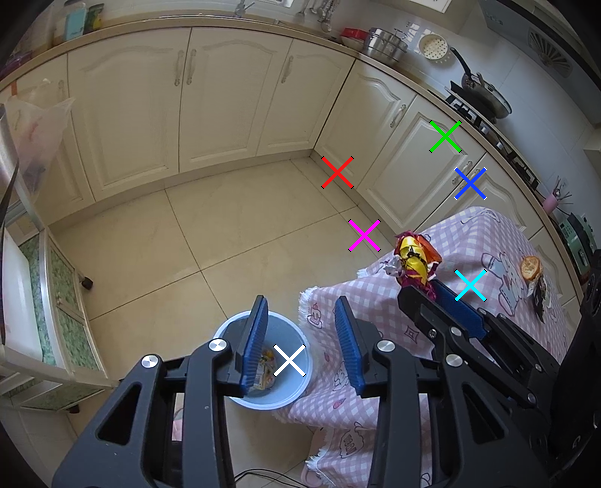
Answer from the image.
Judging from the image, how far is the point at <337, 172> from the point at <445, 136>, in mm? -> 714 millimetres
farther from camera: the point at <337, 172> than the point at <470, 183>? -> yep
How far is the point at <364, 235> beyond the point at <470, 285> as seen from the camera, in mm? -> 1030 millimetres
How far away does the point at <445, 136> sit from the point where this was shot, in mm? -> 797 millimetres
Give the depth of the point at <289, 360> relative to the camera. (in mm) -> 614 millimetres
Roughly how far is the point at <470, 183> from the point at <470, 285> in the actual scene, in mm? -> 860 millimetres
